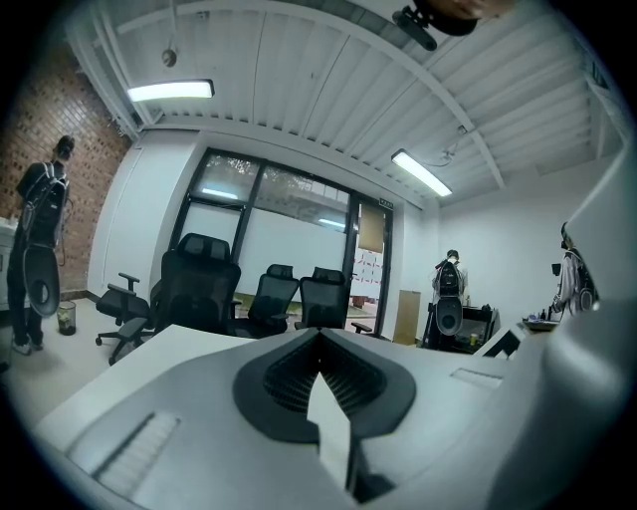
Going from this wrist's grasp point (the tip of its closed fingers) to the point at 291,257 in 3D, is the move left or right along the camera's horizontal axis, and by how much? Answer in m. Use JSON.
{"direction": "left", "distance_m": 0.365}

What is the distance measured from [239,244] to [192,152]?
4.635ft

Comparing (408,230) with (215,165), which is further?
(408,230)

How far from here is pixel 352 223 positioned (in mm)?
2404

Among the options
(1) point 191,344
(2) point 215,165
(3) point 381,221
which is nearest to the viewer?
(1) point 191,344

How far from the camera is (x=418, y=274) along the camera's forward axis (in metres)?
2.38

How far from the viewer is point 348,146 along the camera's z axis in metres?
1.86

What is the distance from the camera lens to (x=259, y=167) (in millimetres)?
1984

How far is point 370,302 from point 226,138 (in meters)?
3.34

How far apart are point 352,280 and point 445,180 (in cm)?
229.7

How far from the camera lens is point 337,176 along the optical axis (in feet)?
7.36

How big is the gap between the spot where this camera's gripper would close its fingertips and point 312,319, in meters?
1.29

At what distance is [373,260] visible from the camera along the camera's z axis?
97.45 inches

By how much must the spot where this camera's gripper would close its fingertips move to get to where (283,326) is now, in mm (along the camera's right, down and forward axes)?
(-332, 651, 1221)

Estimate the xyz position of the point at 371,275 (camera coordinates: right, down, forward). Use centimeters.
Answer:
(92.3, 38.4, 242.9)

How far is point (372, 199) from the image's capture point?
2.59m

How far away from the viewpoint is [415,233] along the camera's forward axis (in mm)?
2475

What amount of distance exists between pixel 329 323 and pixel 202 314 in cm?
104.8

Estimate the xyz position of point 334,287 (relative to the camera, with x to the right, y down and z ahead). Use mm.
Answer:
(172, 336, 1422)

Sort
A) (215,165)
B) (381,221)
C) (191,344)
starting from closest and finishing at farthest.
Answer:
(191,344) < (215,165) < (381,221)

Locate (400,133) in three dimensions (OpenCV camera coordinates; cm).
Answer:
(103.2, -147.1, 142.2)

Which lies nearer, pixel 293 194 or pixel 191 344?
pixel 191 344

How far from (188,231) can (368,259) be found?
2.70m

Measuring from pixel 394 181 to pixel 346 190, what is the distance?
872 mm

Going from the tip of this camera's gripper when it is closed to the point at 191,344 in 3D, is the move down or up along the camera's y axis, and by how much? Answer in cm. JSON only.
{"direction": "down", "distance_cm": 20.3}

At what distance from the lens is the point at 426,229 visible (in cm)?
249.8

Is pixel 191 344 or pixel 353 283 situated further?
pixel 353 283
